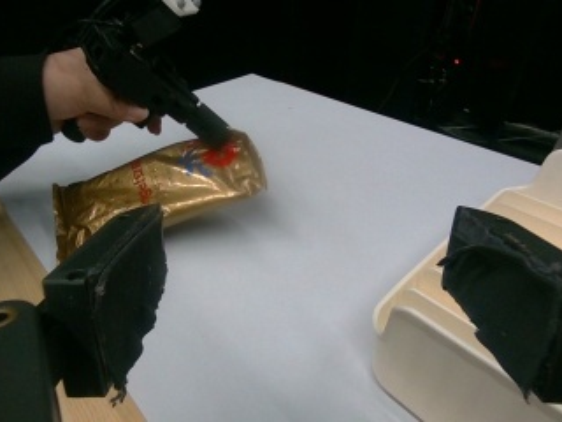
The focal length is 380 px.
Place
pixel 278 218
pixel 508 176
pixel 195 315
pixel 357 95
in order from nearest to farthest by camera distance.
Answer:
pixel 195 315, pixel 278 218, pixel 508 176, pixel 357 95

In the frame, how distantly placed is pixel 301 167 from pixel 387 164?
0.350ft

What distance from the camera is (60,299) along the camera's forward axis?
0.062 metres

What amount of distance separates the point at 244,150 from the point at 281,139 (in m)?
0.182

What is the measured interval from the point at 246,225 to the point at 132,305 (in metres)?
0.298

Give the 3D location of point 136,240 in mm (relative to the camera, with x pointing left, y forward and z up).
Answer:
(30, 78, -6)

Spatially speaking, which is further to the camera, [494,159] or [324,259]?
[494,159]

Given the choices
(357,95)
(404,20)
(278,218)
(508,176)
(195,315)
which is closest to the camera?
(195,315)

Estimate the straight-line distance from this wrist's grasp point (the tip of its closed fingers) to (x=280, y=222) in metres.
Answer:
0.267

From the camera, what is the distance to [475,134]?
75.40 inches

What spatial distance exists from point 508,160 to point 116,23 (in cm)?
46.3

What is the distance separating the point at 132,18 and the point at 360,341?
0.965ft

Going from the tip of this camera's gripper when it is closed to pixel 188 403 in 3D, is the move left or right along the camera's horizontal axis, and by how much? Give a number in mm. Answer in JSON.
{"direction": "left", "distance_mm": 61}

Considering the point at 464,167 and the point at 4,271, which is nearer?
the point at 4,271

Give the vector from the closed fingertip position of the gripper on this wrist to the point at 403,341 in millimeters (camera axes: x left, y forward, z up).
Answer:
(-57, 83, -60)

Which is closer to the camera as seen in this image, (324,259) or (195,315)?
(195,315)

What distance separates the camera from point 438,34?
1.836m

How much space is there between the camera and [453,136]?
75.35 inches

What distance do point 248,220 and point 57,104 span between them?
0.195m

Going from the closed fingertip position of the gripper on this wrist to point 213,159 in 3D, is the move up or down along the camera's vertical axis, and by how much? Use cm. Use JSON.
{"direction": "up", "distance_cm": 5.4}

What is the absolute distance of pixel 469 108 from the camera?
6.531 ft

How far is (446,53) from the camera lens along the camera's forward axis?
74.83 inches

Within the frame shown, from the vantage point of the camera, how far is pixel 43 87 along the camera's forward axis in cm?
29.6

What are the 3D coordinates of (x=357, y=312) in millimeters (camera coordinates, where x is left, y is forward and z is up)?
(-57, 290, -76)

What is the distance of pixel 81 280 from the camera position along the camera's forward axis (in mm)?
61

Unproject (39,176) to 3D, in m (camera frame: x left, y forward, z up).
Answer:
(0.291, 0.447, 0.041)

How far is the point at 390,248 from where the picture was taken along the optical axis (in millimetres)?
349
